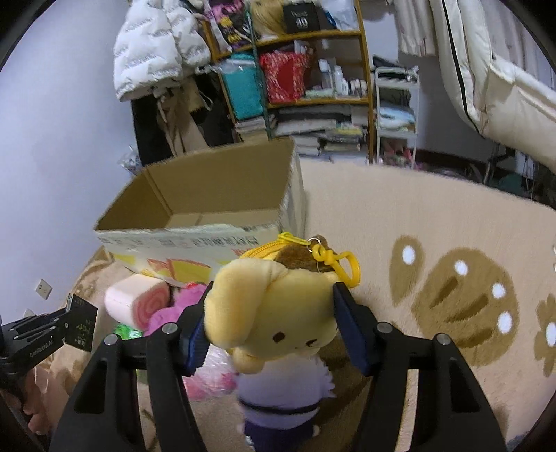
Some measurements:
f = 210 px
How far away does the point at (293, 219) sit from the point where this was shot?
I'd say 18.6 centimeters.
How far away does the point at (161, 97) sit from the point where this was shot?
I'd say 77.8 centimeters.
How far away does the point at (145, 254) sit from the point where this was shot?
I'd say 19.9 centimeters.
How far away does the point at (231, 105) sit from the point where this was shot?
I'd say 89.8 centimeters.
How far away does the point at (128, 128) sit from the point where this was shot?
I'd say 92.8 centimeters.
